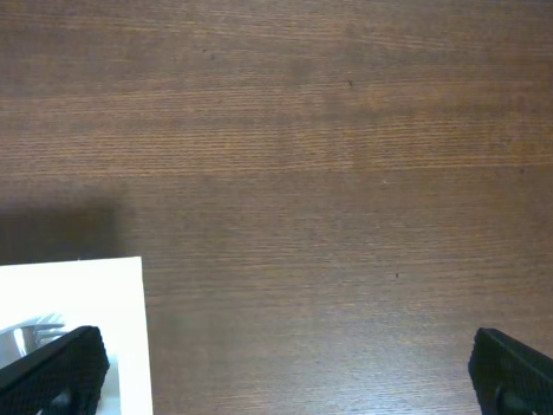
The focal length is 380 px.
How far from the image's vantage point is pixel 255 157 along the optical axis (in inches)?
11.80

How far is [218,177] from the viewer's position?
11.68 inches

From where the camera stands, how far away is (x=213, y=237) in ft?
0.964

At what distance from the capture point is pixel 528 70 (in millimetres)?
322

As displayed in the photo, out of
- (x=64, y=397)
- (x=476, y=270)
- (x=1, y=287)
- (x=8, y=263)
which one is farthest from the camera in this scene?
(x=476, y=270)

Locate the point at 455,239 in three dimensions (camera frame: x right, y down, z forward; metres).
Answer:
(0.146, 0.026, 0.308)

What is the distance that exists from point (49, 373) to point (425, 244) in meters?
0.284

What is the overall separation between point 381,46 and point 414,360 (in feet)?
0.835

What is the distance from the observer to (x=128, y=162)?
29.2 centimetres

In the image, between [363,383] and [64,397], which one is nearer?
[64,397]

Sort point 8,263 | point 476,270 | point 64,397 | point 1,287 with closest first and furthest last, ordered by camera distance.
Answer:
point 64,397 → point 1,287 → point 8,263 → point 476,270

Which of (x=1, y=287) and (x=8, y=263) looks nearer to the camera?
(x=1, y=287)

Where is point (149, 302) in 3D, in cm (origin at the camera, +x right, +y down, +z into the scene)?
(-9.4, 7.0, 28.7)

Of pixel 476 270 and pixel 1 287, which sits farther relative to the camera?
pixel 476 270

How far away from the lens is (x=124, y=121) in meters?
0.294

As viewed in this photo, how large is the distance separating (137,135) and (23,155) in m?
0.085

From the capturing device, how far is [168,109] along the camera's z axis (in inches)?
11.68

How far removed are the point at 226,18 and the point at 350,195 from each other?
0.565 feet

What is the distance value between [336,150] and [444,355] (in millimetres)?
185

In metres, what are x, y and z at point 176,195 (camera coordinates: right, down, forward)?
(-0.076, -0.009, 0.293)

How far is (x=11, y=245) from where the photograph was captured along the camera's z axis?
282mm

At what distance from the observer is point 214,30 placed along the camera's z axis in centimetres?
30.3

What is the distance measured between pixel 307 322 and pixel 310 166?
0.397 feet
